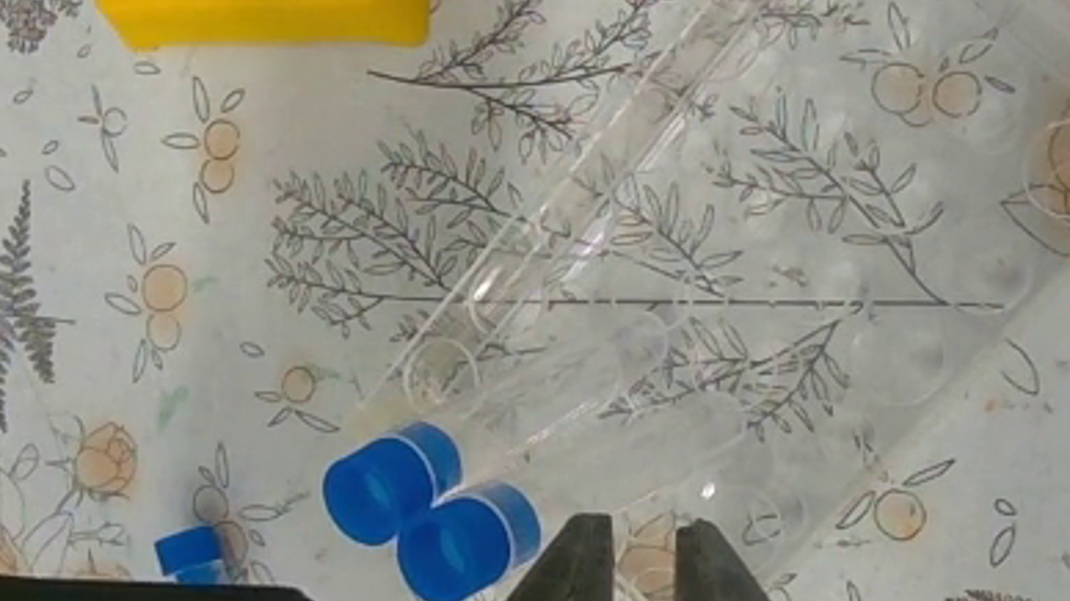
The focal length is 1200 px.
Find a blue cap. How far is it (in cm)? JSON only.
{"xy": [390, 478], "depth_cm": 15.5}
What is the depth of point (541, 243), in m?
0.24
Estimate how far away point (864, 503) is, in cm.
22.0
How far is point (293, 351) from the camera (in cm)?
26.2
